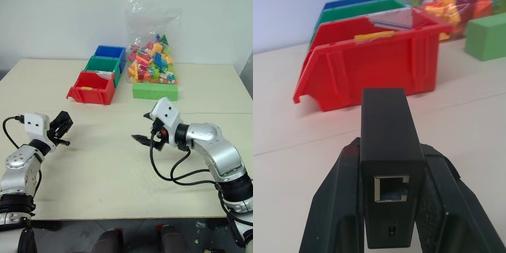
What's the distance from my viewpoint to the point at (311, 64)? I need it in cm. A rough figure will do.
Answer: 23 centimeters
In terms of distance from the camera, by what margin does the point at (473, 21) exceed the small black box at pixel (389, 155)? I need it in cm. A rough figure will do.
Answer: 28 centimeters
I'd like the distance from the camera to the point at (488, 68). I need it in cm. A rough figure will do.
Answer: 33 centimeters
